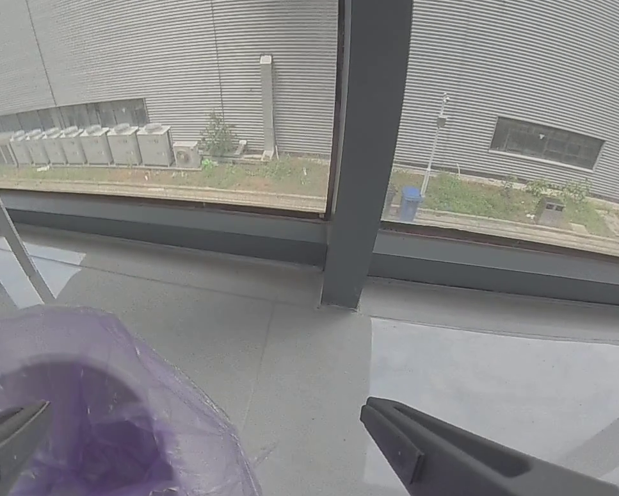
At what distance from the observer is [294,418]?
0.428 metres

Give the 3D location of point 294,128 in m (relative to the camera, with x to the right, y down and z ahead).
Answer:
(-0.018, -0.197, 0.542)

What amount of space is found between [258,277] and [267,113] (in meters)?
0.290

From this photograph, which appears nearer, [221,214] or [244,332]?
[244,332]

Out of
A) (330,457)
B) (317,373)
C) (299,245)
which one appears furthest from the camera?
(299,245)

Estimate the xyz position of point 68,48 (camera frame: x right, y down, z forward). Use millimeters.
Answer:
(-422, -383, 446)

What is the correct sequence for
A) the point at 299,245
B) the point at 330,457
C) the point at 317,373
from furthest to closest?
the point at 299,245 → the point at 317,373 → the point at 330,457

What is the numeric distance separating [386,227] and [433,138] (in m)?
0.191

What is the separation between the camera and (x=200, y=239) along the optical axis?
62.6 centimetres

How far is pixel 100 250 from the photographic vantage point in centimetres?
62.3

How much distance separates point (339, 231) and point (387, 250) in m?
0.166

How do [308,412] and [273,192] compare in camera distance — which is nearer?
[308,412]

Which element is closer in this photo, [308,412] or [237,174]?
[308,412]

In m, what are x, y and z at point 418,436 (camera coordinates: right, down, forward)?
(0.029, 0.045, 0.078)

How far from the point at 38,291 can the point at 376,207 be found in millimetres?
645

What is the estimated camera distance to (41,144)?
586 mm

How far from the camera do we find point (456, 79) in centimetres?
47.2

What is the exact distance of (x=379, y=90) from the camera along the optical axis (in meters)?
0.342

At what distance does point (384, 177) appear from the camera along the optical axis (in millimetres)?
409

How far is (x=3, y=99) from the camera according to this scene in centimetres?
50.4

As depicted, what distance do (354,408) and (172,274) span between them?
1.297 ft

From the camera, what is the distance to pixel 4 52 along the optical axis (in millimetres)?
434

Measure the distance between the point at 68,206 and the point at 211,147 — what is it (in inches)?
15.81
